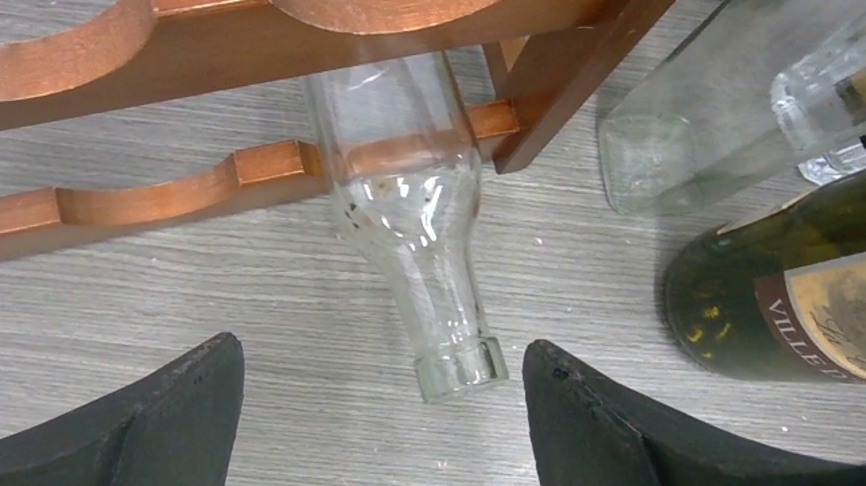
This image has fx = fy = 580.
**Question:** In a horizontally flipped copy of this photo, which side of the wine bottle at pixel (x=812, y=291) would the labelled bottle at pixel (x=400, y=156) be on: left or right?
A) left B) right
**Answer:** B)

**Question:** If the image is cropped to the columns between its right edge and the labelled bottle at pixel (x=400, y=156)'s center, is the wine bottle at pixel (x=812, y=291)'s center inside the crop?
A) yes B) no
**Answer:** A)

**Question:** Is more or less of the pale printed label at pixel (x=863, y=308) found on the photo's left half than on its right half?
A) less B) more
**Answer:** A)

